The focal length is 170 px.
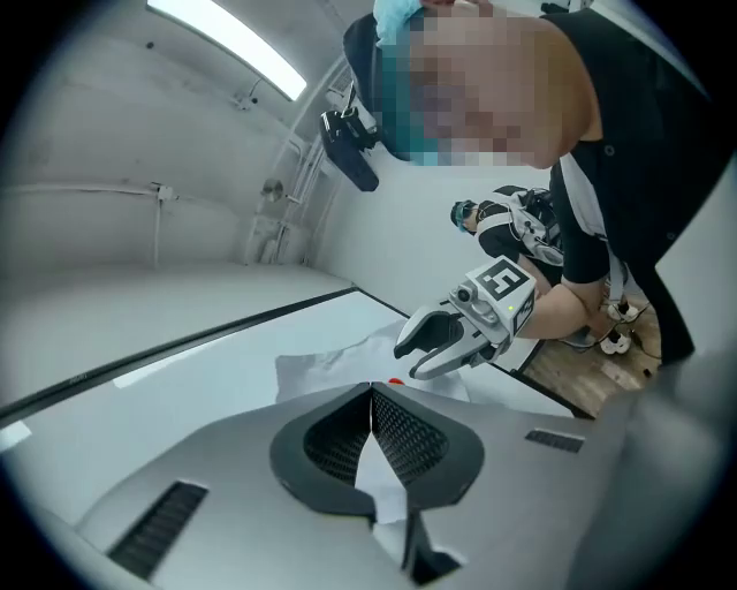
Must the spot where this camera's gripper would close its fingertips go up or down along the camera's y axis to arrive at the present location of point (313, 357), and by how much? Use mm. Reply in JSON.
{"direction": "down", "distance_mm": 31}

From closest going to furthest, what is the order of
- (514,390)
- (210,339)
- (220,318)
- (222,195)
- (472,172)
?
(210,339) → (514,390) → (220,318) → (222,195) → (472,172)

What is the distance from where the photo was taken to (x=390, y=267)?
2.045 m

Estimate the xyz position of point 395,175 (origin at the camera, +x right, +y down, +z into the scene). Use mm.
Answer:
(309, -1474, 1882)

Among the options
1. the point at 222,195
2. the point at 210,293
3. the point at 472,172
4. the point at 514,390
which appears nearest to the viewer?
the point at 514,390

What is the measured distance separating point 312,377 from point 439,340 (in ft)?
0.616

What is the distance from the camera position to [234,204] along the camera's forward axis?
1214mm

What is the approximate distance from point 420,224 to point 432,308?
1.882 meters

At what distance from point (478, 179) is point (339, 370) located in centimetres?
230.3

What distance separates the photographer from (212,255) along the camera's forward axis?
124.2 centimetres

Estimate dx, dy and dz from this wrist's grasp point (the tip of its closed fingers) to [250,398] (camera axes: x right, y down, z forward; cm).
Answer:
(-13.1, 5.2, 3.2)

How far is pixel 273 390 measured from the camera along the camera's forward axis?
16.3cm

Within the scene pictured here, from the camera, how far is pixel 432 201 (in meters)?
1.781

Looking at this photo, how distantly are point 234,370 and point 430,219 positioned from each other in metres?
2.081

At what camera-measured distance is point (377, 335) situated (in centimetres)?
33.4

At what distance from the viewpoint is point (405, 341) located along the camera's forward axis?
8.86 inches

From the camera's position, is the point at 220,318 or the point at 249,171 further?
the point at 249,171

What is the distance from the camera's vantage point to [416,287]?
77.13 inches

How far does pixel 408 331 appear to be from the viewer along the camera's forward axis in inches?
9.30

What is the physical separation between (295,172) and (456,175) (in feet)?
5.910

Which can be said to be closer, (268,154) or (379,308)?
(379,308)

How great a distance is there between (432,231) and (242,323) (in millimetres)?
1980

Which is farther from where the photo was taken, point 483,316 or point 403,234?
point 403,234

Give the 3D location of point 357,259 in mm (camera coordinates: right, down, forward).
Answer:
(-164, -454, 2185)

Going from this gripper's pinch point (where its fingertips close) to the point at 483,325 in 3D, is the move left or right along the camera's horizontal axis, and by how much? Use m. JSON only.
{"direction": "right", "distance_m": 0.133}

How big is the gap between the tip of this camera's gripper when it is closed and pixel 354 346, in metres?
0.185

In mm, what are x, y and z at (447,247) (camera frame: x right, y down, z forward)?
(846, -531, 1784)
